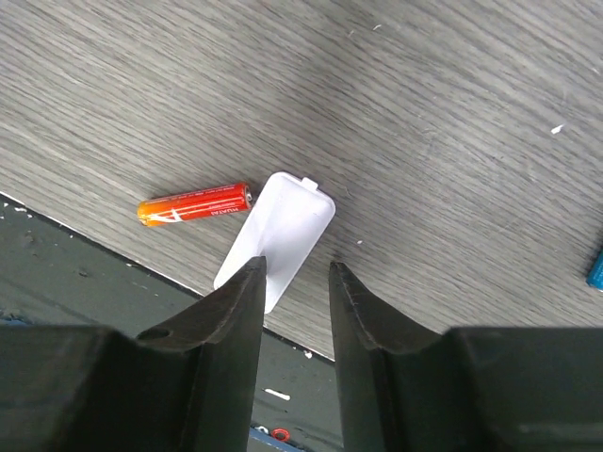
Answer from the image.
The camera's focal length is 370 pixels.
What length does the orange battery have? Use a full sentence. At full length, the orange battery measures close to 44 mm.
What's the camera's distance to the orange battery? Use a full sentence. From the look of it, the orange battery is 133 mm from the camera.
